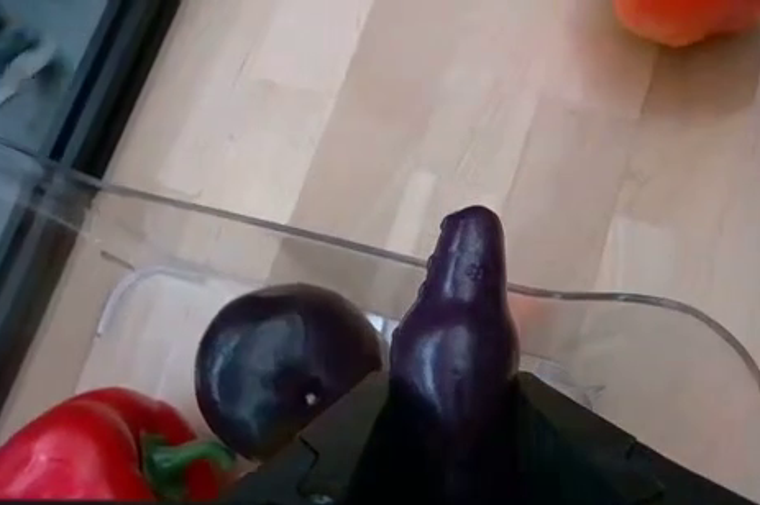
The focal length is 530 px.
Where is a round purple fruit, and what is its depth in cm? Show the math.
Pixel: (281, 364)
Opposite edges: (203, 418), (346, 300)
Size in pixels = sqrt((346 - 203)^2 + (418 - 300)^2) = 185 px
Real size: about 6.5 cm
Depth = focal length * real size / size in pixels = 530 * 6.5 / 185 = 18.6 cm
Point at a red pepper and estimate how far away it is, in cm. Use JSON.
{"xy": [73, 456], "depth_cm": 16.5}
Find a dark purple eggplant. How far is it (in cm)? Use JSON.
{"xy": [455, 354], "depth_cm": 9.5}
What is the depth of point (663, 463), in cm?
6.8
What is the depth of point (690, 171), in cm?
23.8
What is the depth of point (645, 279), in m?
0.231
